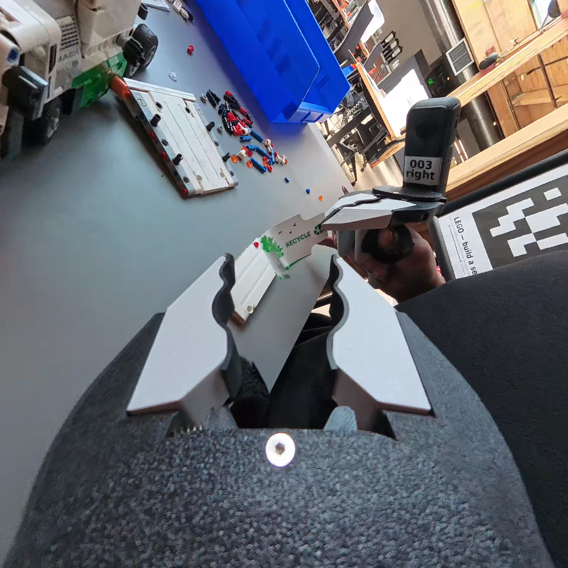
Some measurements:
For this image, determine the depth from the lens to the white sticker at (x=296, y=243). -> 19.2 centimeters
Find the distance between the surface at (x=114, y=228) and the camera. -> 15.7 centimeters
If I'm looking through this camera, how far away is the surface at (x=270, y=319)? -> 23.3 centimeters
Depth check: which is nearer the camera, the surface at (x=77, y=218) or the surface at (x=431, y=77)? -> The surface at (x=77, y=218)
